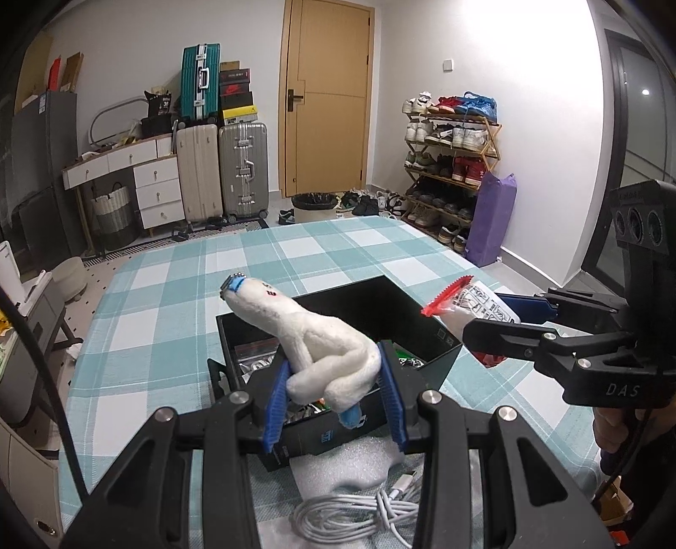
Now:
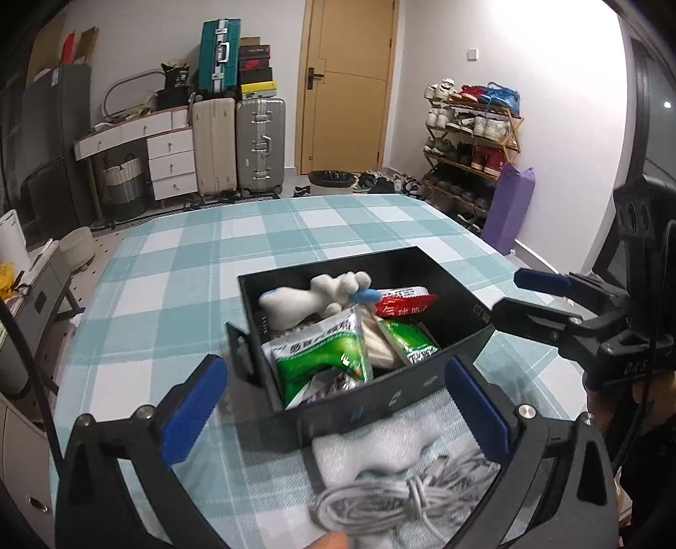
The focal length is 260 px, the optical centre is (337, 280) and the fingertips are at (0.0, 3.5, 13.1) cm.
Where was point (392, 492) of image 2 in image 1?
[362, 505]
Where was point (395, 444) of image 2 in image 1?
[364, 462]
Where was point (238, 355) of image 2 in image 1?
[219, 387]
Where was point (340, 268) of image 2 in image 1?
[312, 301]
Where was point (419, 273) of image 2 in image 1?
[388, 301]
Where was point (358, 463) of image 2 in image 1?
[330, 480]
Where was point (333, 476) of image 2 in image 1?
[309, 491]
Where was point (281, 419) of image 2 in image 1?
[260, 441]
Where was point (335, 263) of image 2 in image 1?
[305, 298]
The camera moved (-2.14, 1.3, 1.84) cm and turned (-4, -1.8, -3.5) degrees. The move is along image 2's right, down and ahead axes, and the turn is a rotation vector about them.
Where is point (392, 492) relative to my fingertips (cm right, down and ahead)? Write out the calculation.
Same point in image 1: (362, 505)
Lens distortion: too large to triangulate
Depth ≈ 11.3 cm
Right of the camera ≈ 3.3 cm
Down from the camera ≈ 12.5 cm
Offset = (right, down, depth) − fingertips = (3.3, 12.5, 11.3) − (0.0, 3.5, 13.1) = (3.3, 9.0, -1.8) cm
If I closed now, would that point be between the fingertips? no
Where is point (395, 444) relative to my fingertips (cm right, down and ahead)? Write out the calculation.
Same point in image 1: (364, 462)
Lens distortion: too large to triangulate
Depth ≈ 14.5 cm
Right of the camera ≈ 3.9 cm
Down from the camera ≈ 10.9 cm
Offset = (right, down, depth) − fingertips = (3.9, 10.9, 14.5) − (0.0, 3.5, 13.1) = (3.9, 7.4, 1.4) cm
If I closed now, would that point be between the fingertips? no
